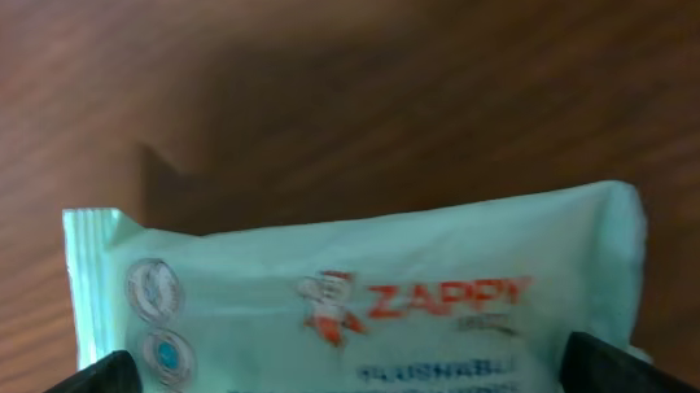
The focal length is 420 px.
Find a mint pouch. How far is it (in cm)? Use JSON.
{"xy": [354, 339], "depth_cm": 8.8}
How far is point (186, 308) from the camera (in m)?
0.093
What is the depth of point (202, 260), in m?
0.093
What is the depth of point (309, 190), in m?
0.109
